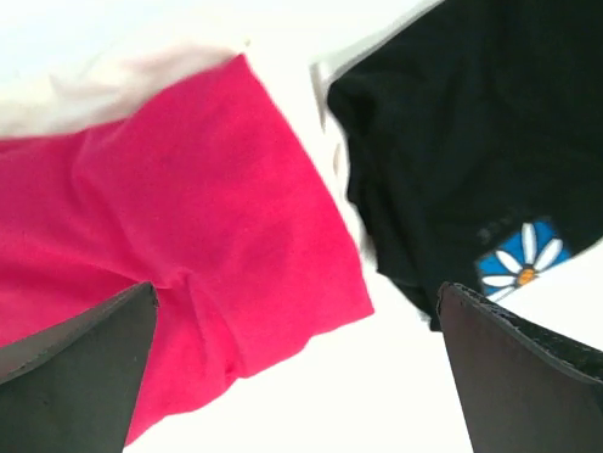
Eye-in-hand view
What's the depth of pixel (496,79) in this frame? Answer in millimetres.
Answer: 347 millimetres.
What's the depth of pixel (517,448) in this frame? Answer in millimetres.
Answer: 94 millimetres.
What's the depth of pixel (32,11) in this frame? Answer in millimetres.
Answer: 324 millimetres.
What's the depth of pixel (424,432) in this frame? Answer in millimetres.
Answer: 414 millimetres.
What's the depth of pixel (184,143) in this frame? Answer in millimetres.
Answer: 258 millimetres.
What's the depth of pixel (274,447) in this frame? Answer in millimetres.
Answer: 399 millimetres.
